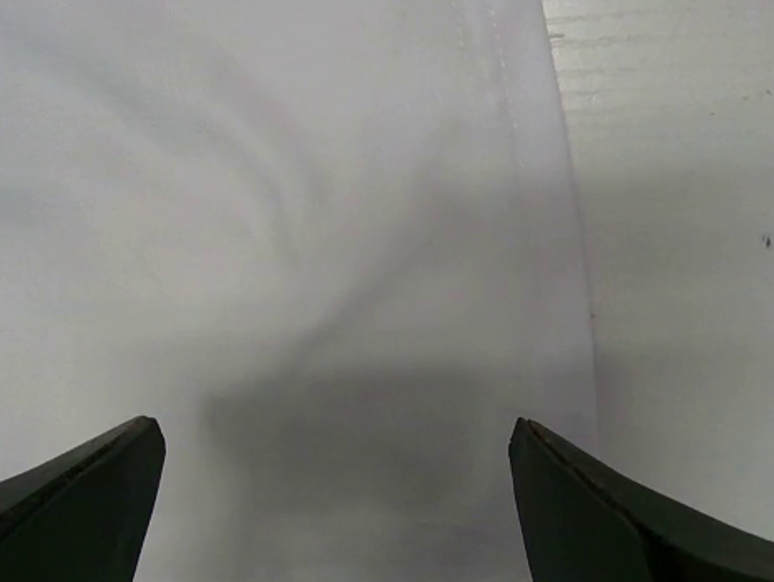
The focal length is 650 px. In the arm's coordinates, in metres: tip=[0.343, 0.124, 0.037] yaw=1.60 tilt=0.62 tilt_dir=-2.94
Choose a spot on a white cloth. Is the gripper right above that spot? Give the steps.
White cloth: at (246, 200)
Going straight down, the gripper lands at: (350, 400)
Error right in the image ~ -0.025 m
Error up in the image ~ 0.051 m
Image right, in the arm's axes = (cos(yaw), sin(yaw)) = (cos(1.60), sin(1.60)) = (-0.029, 1.000)
Image up, in the arm's axes = (-sin(yaw), cos(yaw)) = (-1.000, -0.029)
Move = error right * image right + error up * image up = -0.025 * (-0.029, 1.000) + 0.051 * (-1.000, -0.029) = (-0.050, -0.026) m
Target = tip + move = (0.343, 0.124) + (-0.050, -0.026) = (0.293, 0.098) m
Distance to move = sqrt((-0.050)**2 + (-0.026)**2) = 0.056 m
Lined up (within 0.02 m)? 0.056 >= 0.02, so no
